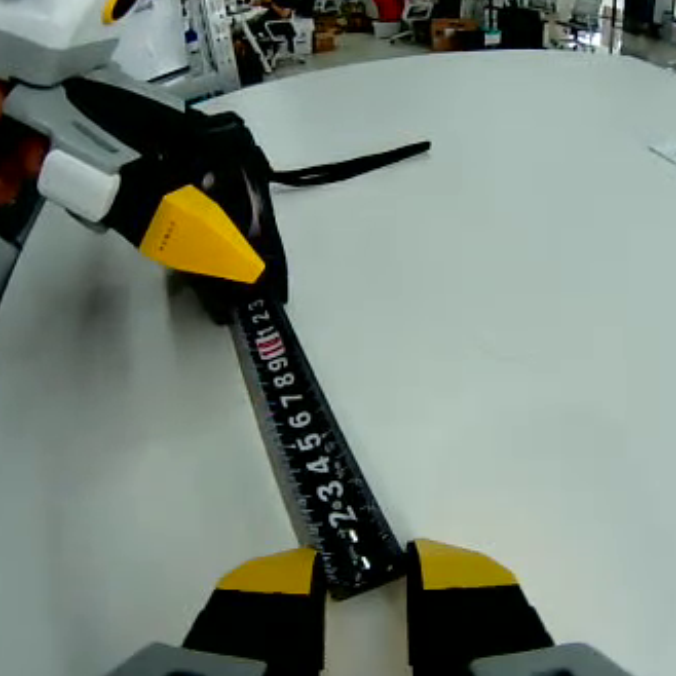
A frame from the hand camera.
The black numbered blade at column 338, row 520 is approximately 2.4 cm in width.
